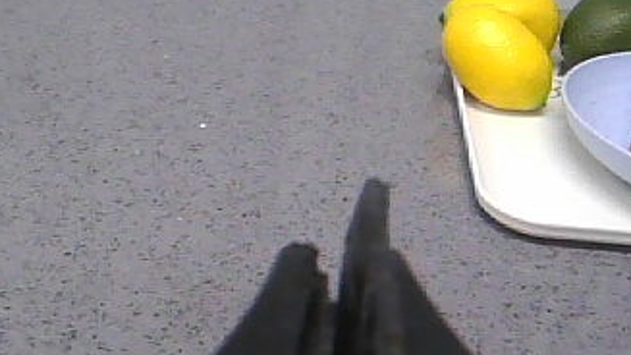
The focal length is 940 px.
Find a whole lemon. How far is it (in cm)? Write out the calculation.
Location: (500, 64)
Endpoints: (442, 39), (550, 75)
Size in the image = sqrt((550 - 442)**2 + (75 - 39)**2) = 114 px
Actual size ~ 7.3 cm
Depth = focal length * actual size / size in the image = 940 * 7.3 / 114 = 60.2 cm
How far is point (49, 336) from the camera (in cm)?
39.1
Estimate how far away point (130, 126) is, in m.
0.56
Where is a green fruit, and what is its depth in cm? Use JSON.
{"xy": [616, 18], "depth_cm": 65.4}
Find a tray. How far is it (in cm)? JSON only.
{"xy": [539, 182], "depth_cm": 54.1}
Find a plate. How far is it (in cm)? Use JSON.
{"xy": [608, 85], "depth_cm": 62.6}
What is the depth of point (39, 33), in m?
0.67
